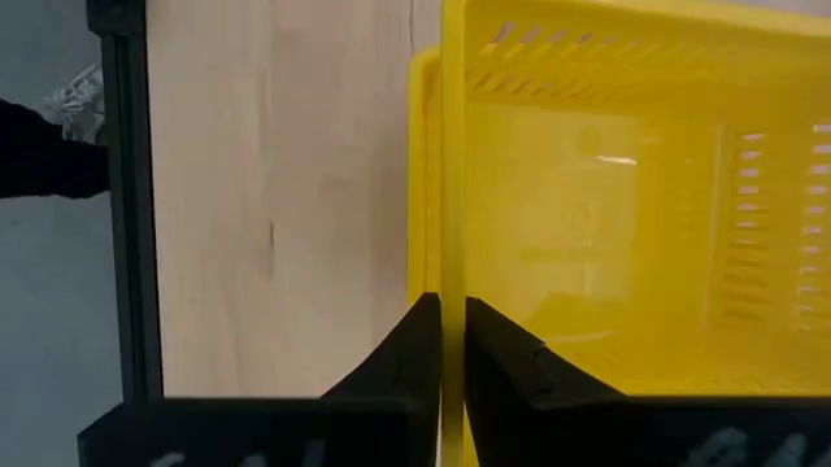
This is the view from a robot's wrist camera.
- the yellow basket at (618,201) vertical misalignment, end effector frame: Up: 3 mm
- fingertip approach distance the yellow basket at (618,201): 87 mm
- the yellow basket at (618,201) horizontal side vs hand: Right
